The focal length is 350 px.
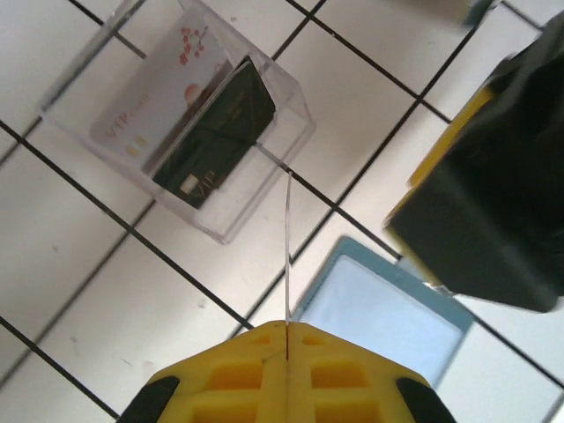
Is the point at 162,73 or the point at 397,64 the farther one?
the point at 397,64

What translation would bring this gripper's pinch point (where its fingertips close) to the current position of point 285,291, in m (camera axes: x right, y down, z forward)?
(0.002, 0.017, 0.136)

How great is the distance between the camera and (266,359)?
0.232ft

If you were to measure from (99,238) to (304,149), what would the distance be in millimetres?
154

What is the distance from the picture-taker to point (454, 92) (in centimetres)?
25.0

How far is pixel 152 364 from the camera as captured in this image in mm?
230

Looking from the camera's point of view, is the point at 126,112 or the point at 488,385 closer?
the point at 126,112

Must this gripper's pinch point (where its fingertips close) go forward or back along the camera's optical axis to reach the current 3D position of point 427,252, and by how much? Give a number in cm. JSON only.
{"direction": "forward", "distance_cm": 3.3}

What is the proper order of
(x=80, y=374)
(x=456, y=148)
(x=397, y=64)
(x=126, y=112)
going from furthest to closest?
1. (x=397, y=64)
2. (x=80, y=374)
3. (x=126, y=112)
4. (x=456, y=148)

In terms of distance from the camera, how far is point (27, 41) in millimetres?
246

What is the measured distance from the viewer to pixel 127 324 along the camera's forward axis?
0.232 meters

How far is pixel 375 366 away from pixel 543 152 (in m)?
0.066

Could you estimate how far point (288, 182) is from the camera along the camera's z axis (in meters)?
0.242

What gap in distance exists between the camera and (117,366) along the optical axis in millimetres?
230

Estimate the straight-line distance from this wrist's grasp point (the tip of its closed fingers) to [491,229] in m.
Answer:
0.068

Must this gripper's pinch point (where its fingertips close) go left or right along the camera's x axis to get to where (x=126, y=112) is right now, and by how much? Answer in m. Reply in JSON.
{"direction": "left", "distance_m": 0.083}

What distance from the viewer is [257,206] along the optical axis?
0.788 feet

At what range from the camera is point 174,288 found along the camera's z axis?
0.235 meters

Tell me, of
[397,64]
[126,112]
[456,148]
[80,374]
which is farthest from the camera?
[397,64]

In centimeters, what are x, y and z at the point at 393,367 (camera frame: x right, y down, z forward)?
(2.2, 3.0, 6.7)

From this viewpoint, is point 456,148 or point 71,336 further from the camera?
point 71,336

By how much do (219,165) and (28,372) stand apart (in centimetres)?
18.7

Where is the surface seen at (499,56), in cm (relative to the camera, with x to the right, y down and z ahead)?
(16.0, -11.5, 25.3)

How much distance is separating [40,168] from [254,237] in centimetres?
15.6

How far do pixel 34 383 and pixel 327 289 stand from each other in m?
0.203

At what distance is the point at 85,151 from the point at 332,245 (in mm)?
184

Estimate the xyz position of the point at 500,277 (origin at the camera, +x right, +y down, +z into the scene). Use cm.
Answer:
(7.1, 2.0, 11.1)
